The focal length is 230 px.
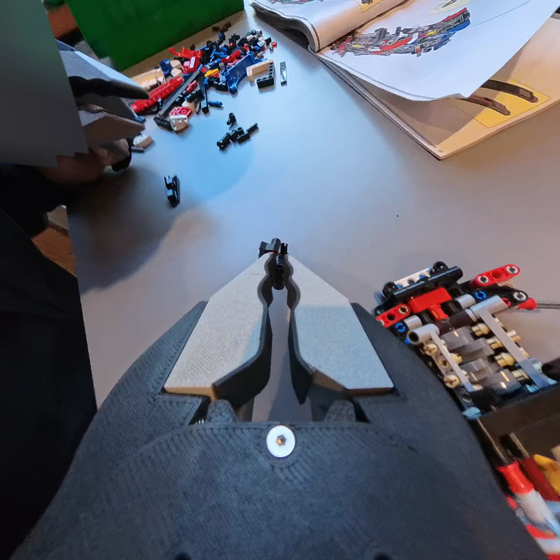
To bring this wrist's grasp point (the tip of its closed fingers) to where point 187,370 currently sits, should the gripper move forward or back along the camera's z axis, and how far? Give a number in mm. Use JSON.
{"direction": "back", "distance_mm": 84}

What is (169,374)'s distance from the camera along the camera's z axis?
67 millimetres

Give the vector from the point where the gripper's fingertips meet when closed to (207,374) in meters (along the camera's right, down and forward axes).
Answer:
(-0.020, 0.041, -0.085)

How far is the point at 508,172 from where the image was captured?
18.9 cm

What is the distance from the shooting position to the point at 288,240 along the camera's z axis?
0.212 metres

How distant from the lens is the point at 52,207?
30.8 cm

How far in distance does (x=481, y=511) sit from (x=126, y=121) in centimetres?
27.5

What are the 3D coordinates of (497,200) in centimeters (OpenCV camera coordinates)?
(16.8, -6.1, 18.1)

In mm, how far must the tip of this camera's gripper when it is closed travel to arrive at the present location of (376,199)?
117

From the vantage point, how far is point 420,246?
7.12 inches

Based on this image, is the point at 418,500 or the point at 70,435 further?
the point at 70,435

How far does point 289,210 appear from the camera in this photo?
22.5 cm

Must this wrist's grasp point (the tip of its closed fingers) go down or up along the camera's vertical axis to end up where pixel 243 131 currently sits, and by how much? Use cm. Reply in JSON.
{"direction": "up", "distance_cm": 16.5}

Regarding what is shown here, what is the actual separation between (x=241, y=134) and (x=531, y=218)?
286mm

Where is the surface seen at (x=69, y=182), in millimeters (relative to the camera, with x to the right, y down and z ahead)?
(-259, -120, 290)

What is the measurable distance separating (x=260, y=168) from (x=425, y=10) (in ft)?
0.965

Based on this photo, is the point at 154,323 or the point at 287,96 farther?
the point at 287,96

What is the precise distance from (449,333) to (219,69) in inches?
18.36

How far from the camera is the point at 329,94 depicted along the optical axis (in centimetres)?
28.1

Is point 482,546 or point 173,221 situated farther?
point 173,221

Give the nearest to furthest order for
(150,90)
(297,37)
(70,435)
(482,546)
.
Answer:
(482,546) → (70,435) → (297,37) → (150,90)

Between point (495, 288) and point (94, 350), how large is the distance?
305mm

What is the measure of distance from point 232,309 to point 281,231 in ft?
0.456

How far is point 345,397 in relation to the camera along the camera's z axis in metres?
0.063

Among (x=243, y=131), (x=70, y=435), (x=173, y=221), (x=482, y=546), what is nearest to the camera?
(x=482, y=546)

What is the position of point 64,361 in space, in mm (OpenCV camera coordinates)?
(-192, 73, 209)

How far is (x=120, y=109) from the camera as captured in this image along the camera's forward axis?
224 mm
